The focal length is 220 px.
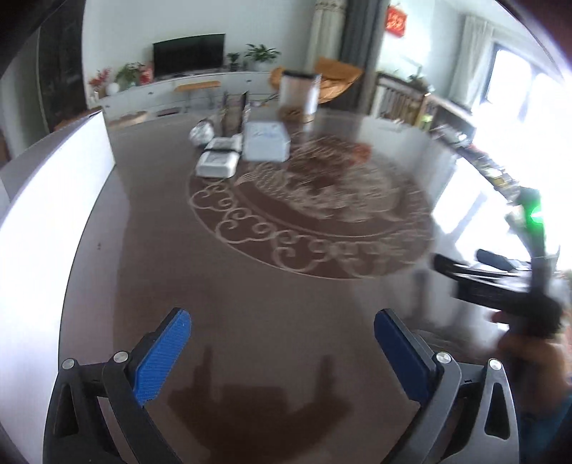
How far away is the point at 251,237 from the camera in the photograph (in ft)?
0.733

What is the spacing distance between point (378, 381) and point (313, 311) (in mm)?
84

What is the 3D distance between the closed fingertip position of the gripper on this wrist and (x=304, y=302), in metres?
0.058

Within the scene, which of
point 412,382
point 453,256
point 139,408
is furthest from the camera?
point 453,256

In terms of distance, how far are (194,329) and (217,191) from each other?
0.177 meters

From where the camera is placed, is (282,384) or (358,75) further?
(358,75)

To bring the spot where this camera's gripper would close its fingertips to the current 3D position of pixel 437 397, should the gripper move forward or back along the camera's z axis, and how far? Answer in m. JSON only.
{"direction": "back", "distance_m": 0.087}

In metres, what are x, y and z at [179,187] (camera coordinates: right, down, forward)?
(-0.136, -0.082, 0.267)

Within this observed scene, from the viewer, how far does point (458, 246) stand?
0.258 meters

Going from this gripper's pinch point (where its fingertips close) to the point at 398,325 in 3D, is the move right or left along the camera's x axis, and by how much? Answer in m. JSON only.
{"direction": "right", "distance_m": 0.056}

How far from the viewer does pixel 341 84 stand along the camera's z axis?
1738mm

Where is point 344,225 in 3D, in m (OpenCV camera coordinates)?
(0.074, -0.027, 0.251)

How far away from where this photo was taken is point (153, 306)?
0.163 metres

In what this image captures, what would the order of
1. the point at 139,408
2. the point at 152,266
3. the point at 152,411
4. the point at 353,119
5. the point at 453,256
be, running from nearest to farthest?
1. the point at 139,408
2. the point at 152,411
3. the point at 152,266
4. the point at 453,256
5. the point at 353,119

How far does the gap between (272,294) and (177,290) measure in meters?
0.084

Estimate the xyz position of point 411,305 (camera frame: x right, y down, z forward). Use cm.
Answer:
(13.2, 5.8, 19.0)

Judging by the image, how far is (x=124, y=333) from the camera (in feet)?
0.466

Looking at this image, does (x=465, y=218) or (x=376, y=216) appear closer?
(x=376, y=216)

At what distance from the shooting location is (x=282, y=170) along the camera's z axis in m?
0.313

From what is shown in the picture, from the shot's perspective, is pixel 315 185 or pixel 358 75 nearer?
pixel 315 185

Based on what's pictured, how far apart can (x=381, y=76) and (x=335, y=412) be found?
2867 mm

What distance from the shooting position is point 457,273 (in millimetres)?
165

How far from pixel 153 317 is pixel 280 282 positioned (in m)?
0.116

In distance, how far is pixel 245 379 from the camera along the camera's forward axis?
138mm

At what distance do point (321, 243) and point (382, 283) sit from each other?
0.076m

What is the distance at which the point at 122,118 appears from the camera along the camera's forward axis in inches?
72.91

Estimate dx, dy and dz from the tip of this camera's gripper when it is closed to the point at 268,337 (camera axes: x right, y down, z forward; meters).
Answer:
(-0.009, 0.034, 0.030)
